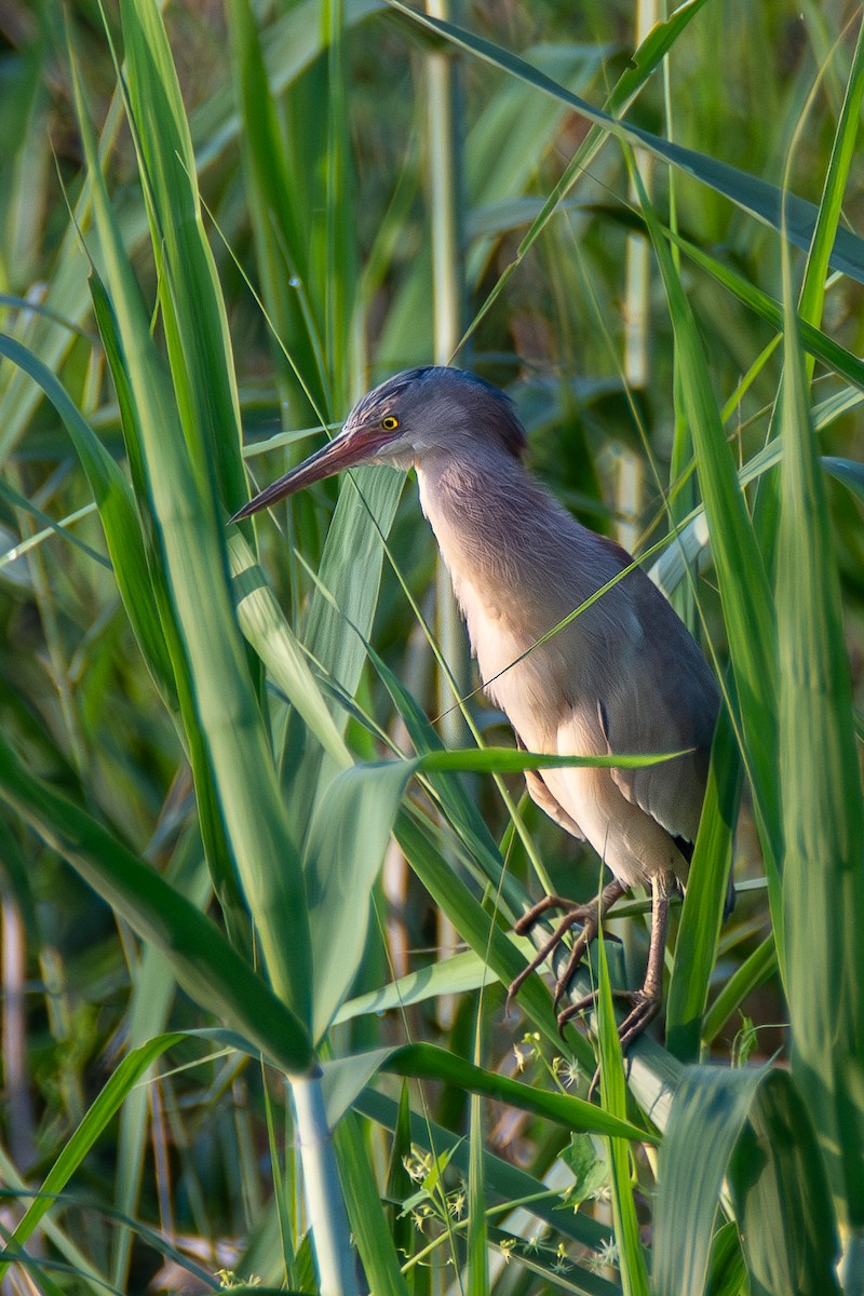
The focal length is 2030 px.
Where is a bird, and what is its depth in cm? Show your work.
Location: (557, 672)
Opposite edges: (417, 370), (661, 1003)
Size in pixels = sqrt((661 - 417)**2 + (1003 - 370)**2) = 678 px
Physical size ~ 29.3 cm
Distance = focal length * physical size / size in pixels = 2030 * 29.3 / 678 = 87.7 cm
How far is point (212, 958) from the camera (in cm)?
58.6
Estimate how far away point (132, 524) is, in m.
0.651
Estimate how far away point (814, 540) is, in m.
0.579
